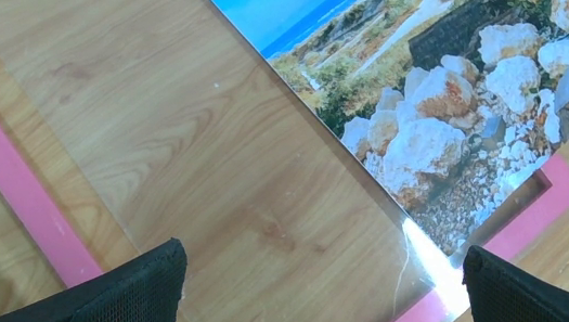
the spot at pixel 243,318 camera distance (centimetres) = 31.2
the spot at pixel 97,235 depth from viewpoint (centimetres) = 31.6
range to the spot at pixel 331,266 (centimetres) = 32.6
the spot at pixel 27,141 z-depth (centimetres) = 32.7
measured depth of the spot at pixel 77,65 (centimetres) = 34.3
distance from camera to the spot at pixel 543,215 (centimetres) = 33.1
